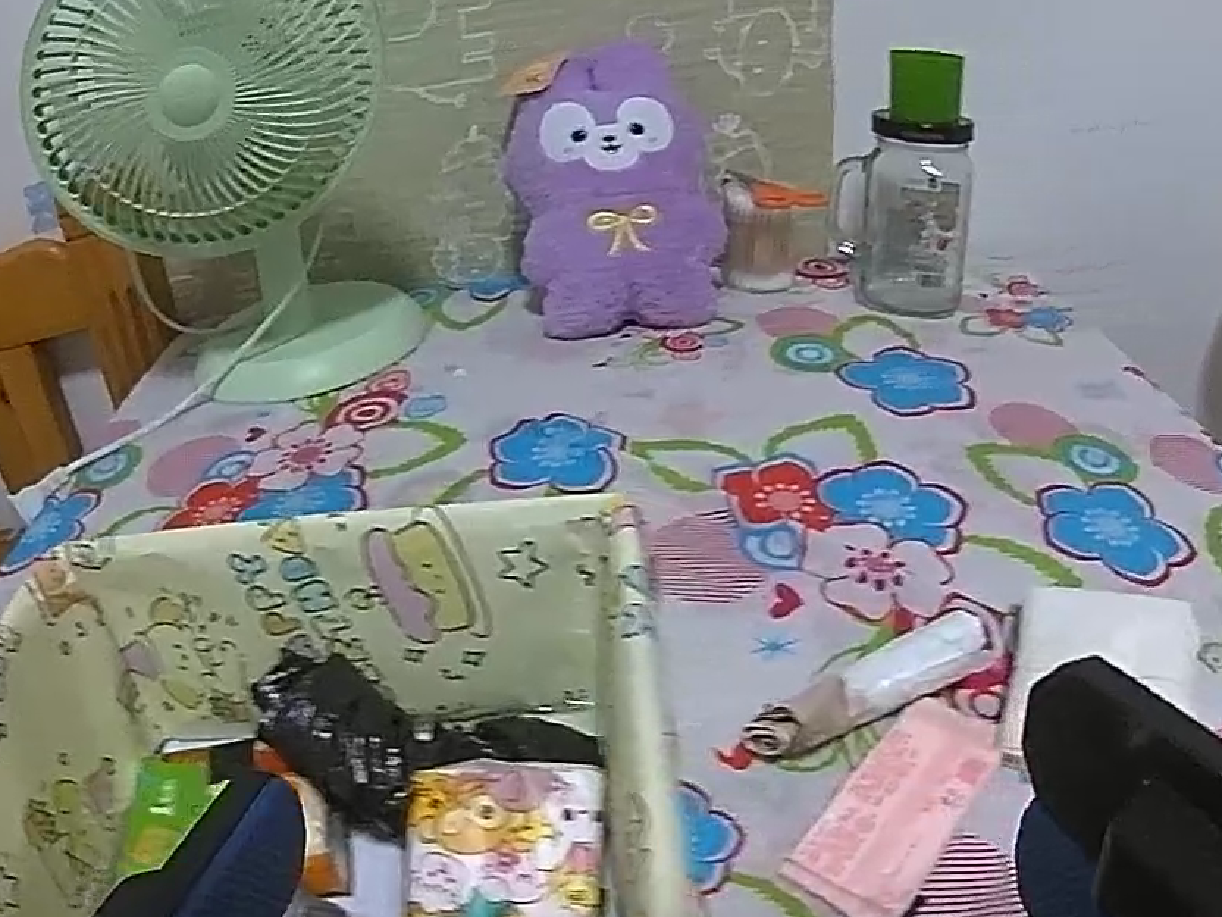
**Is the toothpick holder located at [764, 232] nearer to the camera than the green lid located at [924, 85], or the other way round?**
the green lid

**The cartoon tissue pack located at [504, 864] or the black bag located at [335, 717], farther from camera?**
the black bag

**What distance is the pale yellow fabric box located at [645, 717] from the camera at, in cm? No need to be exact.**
20 centimetres

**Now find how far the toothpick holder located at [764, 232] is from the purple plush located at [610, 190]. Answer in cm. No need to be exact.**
13 centimetres

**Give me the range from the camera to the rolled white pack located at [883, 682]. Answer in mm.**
308 millimetres

